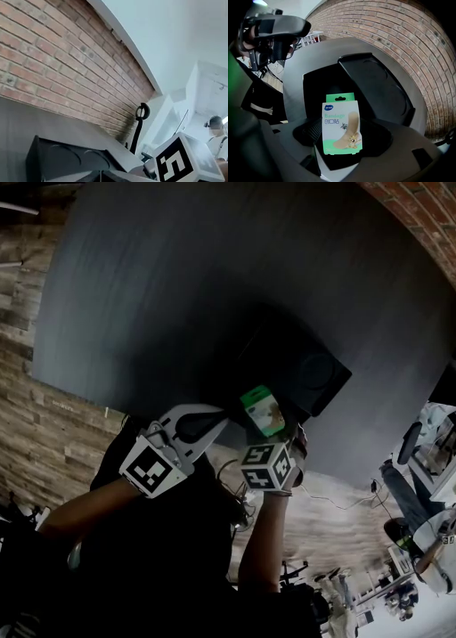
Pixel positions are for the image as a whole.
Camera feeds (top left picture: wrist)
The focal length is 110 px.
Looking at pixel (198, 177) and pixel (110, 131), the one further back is pixel (110, 131).
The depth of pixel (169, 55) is 47.4 inches.
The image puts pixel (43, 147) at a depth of 7.9 inches.
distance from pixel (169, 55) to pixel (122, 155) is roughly 43.8 inches
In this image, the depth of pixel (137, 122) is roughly 55.6 inches.
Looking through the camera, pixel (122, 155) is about 23.8 inches away.
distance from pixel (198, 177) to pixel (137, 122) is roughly 54.5 inches
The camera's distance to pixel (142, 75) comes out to 48.0 inches.
